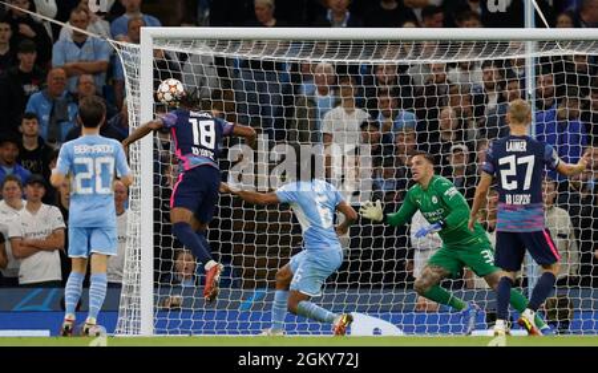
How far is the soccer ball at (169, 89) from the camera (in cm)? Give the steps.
Edge pixels: (156, 93), (185, 93)
Actual size ≈ 27.2 cm
Size in pixels = 185 − 156 = 29 px
Focal length ≈ 1840 px
Distance = focal length × actual size / size in pixels = 1840 × 27.2 / 29 = 1725.8 cm
